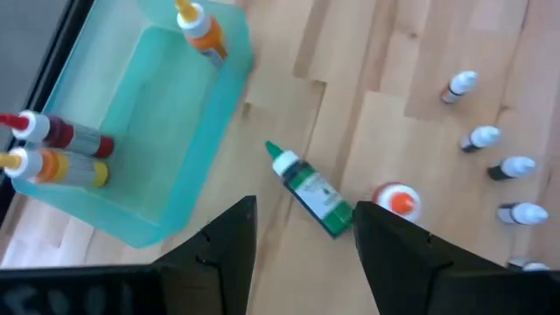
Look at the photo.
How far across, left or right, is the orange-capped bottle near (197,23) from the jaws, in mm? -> left by 87mm
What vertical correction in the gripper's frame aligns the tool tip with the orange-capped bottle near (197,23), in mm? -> up by 85mm
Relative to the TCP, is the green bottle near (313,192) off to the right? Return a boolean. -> true
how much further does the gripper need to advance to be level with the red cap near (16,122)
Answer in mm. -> 156mm
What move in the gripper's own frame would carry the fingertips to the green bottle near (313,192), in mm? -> right by 19mm, down by 65mm and forward by 146mm
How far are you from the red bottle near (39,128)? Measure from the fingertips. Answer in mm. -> 294mm
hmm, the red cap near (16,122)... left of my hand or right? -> left
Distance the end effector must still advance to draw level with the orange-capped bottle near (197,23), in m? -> 0.181m
